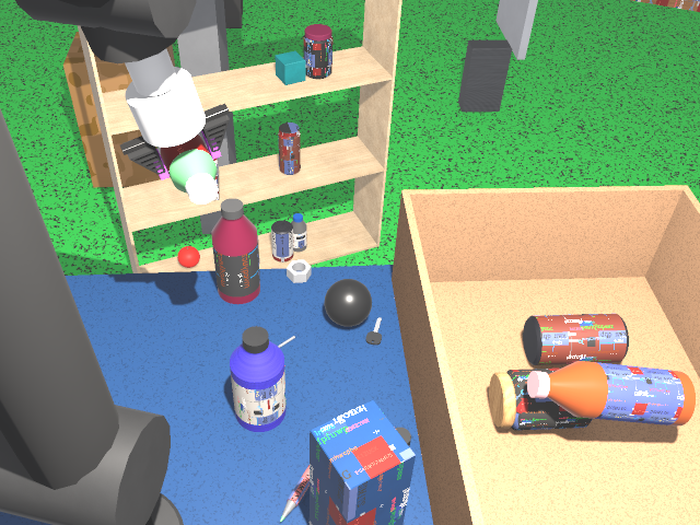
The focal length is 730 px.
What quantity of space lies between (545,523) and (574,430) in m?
0.139

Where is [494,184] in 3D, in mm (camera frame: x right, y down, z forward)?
(519, -280, 2615)

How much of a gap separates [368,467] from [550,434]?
1.148 feet

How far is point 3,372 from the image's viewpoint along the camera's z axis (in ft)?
1.531

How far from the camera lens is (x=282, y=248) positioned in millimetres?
2215

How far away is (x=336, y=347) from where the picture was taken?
3.277 feet

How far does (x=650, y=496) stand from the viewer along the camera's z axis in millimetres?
851

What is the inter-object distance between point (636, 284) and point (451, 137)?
1.795 metres

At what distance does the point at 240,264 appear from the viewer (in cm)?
99.8

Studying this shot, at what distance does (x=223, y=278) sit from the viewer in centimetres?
102.0

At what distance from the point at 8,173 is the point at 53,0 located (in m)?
0.241

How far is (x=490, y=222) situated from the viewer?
102.4cm

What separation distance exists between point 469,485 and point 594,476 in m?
0.275

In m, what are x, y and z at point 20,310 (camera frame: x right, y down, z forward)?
(-0.200, 0.029, 0.437)

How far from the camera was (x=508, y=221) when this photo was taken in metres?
1.025

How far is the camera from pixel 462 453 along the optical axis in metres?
0.688

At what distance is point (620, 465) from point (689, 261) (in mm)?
305

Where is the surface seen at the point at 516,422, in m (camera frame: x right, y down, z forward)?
(0.199, 0.191, 0.873)
